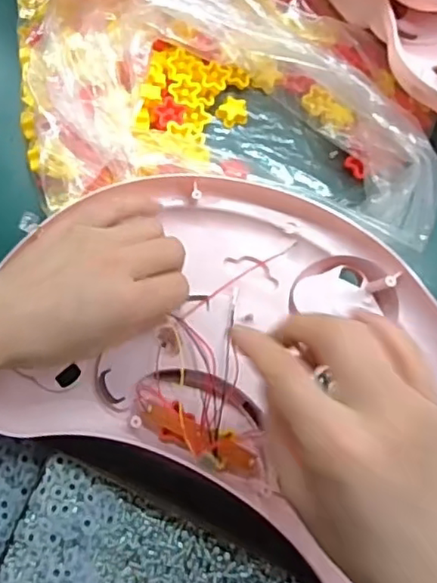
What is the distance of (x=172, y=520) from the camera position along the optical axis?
0.411m

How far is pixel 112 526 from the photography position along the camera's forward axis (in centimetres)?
40.3

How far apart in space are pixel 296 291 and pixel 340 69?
16.3 cm

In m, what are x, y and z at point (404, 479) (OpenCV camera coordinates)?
(0.079, 0.080, 0.303)

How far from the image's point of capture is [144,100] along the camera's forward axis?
1.474 ft

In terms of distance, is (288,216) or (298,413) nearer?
(298,413)

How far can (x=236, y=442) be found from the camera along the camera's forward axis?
1.416ft

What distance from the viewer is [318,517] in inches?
12.67

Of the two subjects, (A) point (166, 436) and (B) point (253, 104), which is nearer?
(A) point (166, 436)

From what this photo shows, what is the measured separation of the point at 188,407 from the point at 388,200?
0.215 meters

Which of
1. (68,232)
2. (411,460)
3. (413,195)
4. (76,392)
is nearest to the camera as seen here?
(411,460)

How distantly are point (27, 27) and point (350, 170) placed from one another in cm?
29.7

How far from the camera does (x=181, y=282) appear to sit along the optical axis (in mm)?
369

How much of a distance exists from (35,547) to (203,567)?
108 mm

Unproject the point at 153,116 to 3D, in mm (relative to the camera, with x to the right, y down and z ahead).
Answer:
(-54, -143, 459)

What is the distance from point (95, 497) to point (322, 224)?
0.788ft

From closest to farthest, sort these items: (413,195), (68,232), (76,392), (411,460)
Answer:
1. (411,460)
2. (68,232)
3. (76,392)
4. (413,195)

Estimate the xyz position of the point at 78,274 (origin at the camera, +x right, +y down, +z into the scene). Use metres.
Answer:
(-0.082, -0.011, 0.333)

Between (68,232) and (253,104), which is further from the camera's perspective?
(253,104)

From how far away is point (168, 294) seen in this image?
36.3cm

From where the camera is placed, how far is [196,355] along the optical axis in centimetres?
40.9

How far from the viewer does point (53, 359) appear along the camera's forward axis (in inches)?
13.20

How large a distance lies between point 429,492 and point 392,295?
171 millimetres
